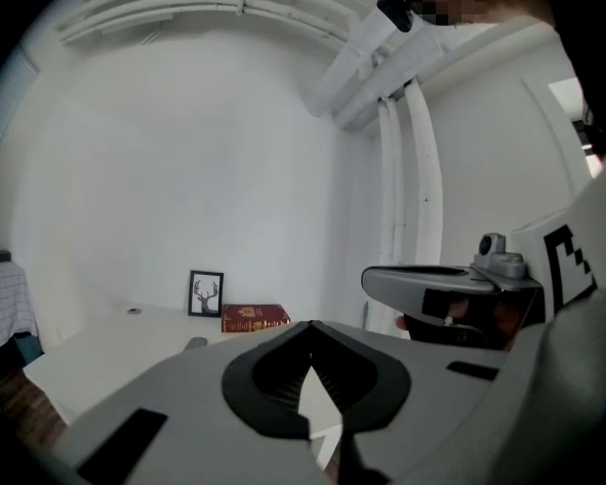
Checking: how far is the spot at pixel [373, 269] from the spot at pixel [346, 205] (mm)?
approx. 831 millimeters
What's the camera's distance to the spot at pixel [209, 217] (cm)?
approx. 64.8 centimeters
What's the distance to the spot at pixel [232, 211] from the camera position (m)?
approx. 0.684 meters
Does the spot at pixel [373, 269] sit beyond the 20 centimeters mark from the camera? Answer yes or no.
no
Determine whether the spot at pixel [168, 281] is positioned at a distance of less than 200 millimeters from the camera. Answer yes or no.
no
